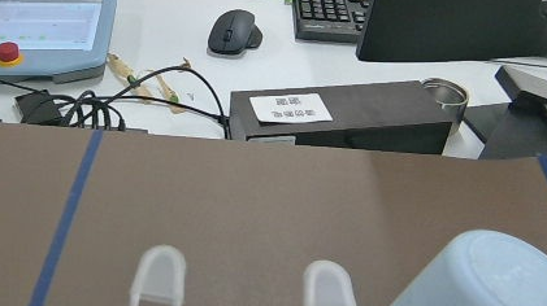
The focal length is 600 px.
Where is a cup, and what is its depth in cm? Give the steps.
Position in the image: (452, 99)
Edge pixels: (438, 78), (462, 119)
Size in the image = √((462 - 438)² + (119 - 78)²) = 48 px
Actual size ≈ 5.7 cm
Distance = focal length · actual size / size in the image = 600 · 5.7 / 48 = 71.2 cm
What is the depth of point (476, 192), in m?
0.50
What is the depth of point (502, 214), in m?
0.48
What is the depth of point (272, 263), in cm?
43.6
